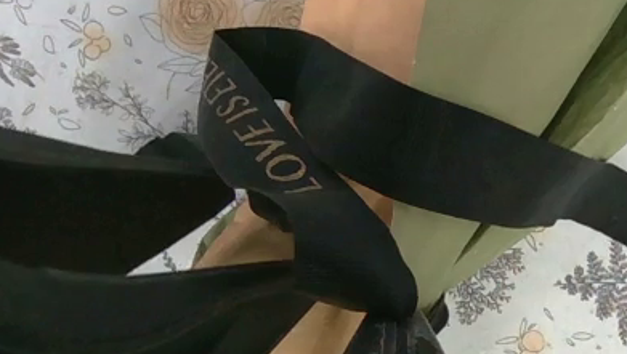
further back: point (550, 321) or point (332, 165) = Point (550, 321).
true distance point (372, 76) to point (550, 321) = 182 mm.
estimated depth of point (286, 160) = 165 mm.
